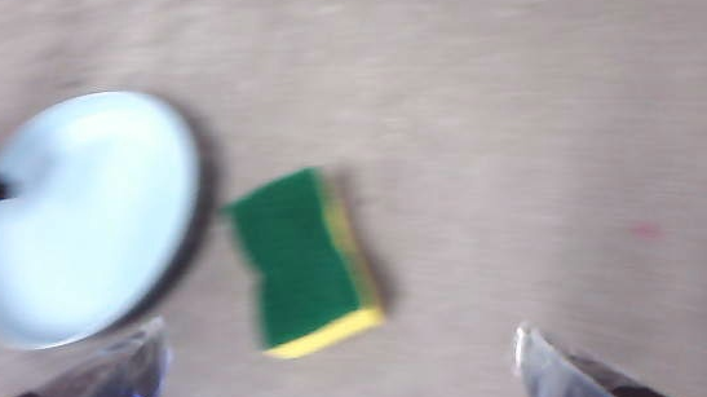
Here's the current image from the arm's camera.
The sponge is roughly 7cm across.
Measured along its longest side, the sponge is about 11cm.
